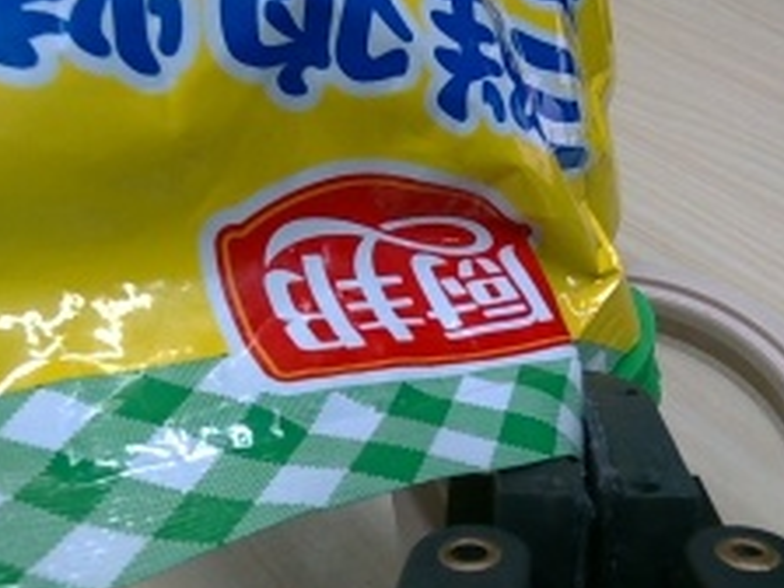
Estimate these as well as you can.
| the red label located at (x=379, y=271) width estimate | 2.3 centimeters |
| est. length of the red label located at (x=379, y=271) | 3.8 centimeters |
